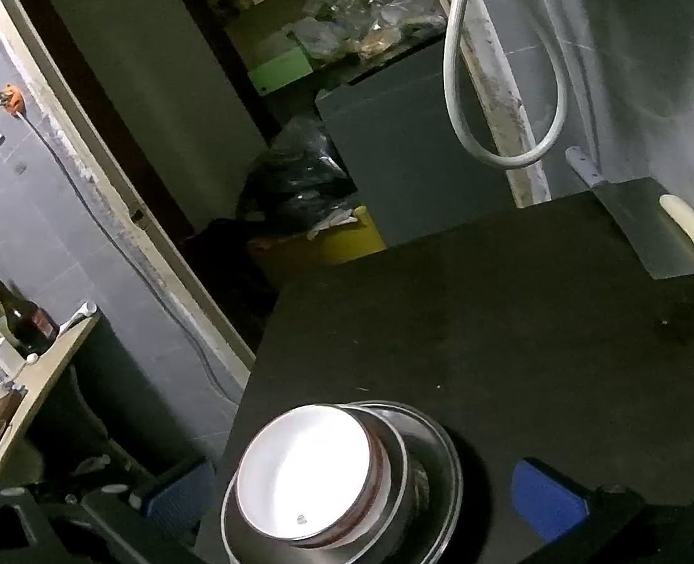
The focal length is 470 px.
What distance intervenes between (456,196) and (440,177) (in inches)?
2.68

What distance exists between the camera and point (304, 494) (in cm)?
24.2

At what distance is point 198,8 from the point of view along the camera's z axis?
5.460 feet

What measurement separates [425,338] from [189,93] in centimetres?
176.4

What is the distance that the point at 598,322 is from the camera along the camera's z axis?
1.113 ft

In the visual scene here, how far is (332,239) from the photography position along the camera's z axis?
1.809 metres

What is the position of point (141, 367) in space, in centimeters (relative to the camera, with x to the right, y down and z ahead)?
(-52.7, 20.5, 110.1)

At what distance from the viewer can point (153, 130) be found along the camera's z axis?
176.1 centimetres

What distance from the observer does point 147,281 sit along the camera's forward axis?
955 millimetres

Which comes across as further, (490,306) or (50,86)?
(50,86)

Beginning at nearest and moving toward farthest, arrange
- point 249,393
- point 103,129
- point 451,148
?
point 249,393
point 103,129
point 451,148

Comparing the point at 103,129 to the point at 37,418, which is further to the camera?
the point at 37,418

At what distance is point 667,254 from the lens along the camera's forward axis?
0.354 meters

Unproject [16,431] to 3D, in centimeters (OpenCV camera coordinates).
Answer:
(-65.6, 26.5, 71.9)

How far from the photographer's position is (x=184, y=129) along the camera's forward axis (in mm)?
1816

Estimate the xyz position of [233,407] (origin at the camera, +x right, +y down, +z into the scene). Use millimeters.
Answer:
(-296, 316, 1155)

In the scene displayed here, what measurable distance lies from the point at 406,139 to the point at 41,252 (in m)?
0.917

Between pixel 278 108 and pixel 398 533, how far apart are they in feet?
6.297

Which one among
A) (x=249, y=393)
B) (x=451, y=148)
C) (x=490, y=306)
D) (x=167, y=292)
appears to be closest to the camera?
(x=490, y=306)

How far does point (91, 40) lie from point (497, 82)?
1.643 metres

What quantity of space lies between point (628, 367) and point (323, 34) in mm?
1788

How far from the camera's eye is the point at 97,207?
2.831 feet
